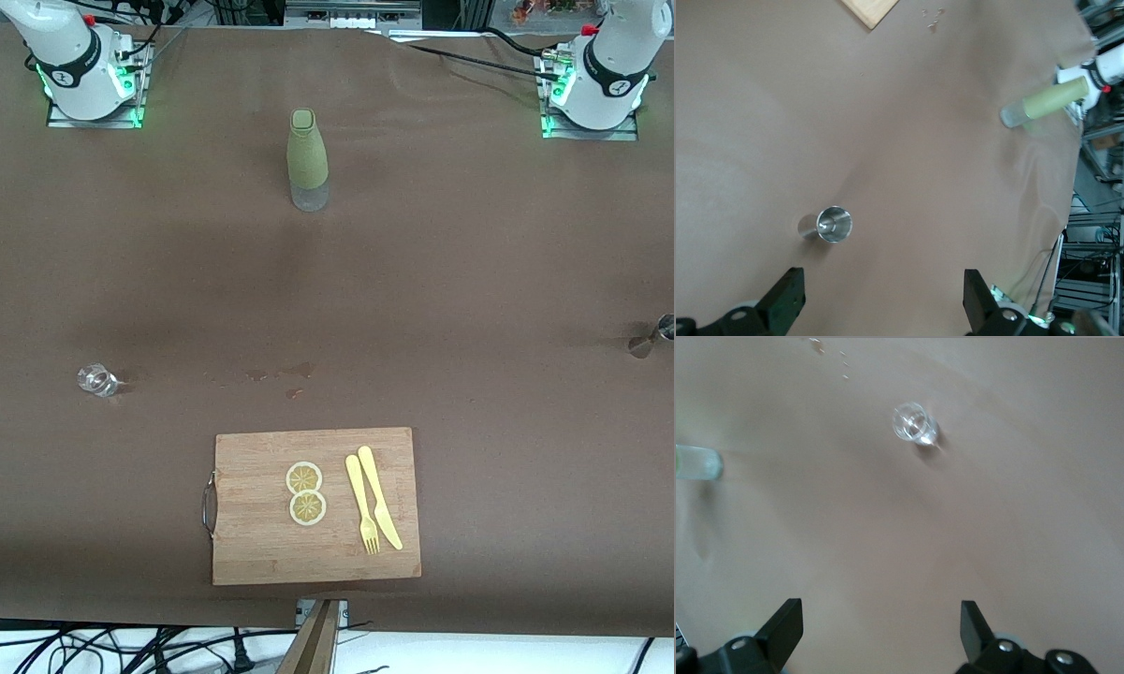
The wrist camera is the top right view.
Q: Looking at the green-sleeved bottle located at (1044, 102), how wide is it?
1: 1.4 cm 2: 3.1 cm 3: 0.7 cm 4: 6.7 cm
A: 4
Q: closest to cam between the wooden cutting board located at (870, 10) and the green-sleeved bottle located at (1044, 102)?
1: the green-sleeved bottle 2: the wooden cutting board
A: 2
